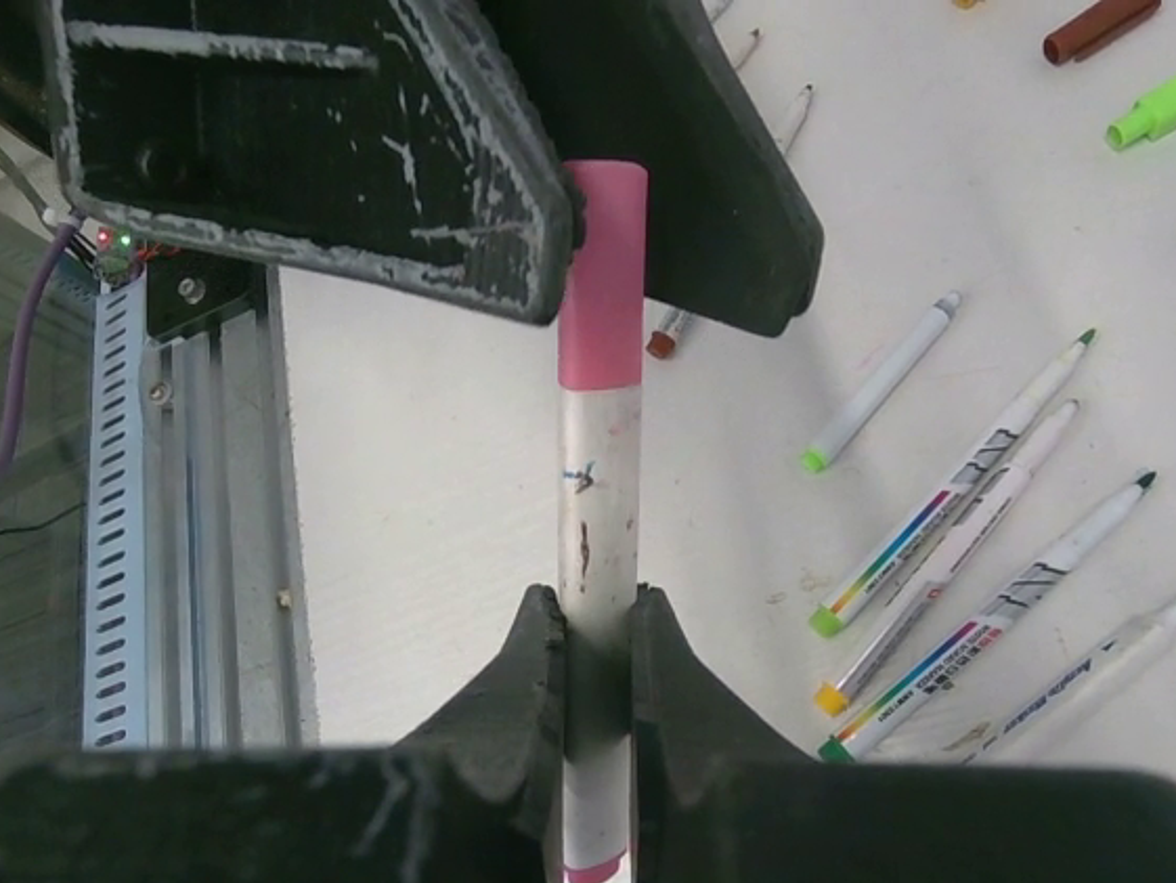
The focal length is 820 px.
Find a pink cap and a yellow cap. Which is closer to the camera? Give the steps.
Pink cap: pixel (600, 330), depth ≈ 11.1 cm
Yellow cap: pixel (829, 697), depth ≈ 25.9 cm
Depths: 11.1 < 25.9
Closer: pink cap
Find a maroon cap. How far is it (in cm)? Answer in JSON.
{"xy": [1091, 40], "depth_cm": 29.6}
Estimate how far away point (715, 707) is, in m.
0.091
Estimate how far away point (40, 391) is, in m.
0.468
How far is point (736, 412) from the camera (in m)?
0.306
